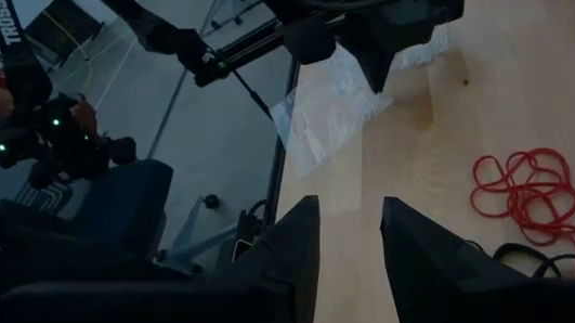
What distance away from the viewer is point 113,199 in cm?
124.1

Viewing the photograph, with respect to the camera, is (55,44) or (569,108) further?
(55,44)

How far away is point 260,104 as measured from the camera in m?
0.85

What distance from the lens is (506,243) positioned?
0.25 metres

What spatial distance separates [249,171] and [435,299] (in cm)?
161.5

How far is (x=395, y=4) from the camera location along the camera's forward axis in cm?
28.9

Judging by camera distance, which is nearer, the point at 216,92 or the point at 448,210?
the point at 448,210

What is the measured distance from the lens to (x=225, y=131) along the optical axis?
6.570ft

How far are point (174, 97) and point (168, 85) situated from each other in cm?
29.2

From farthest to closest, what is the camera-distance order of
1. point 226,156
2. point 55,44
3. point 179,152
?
1. point 55,44
2. point 179,152
3. point 226,156

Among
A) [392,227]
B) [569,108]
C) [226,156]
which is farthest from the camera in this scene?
[226,156]

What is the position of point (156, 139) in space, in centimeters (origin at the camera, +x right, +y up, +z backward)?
(-92.2, 15.8, -255.3)

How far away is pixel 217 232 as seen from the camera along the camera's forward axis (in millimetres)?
1546

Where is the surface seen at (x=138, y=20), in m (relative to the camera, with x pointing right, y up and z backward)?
(-0.271, 0.257, -0.651)

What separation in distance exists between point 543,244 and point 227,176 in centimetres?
158.3

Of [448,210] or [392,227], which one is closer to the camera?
[392,227]

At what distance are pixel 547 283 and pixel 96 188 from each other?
5.043 ft

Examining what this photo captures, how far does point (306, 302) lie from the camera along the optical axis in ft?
0.26

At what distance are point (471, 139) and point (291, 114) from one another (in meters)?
0.27

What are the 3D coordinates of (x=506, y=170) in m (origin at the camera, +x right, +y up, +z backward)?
(0.188, -0.008, -0.289)

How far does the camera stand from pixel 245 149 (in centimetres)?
178.6

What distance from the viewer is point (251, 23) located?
254.8 cm

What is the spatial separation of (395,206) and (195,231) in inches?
64.98
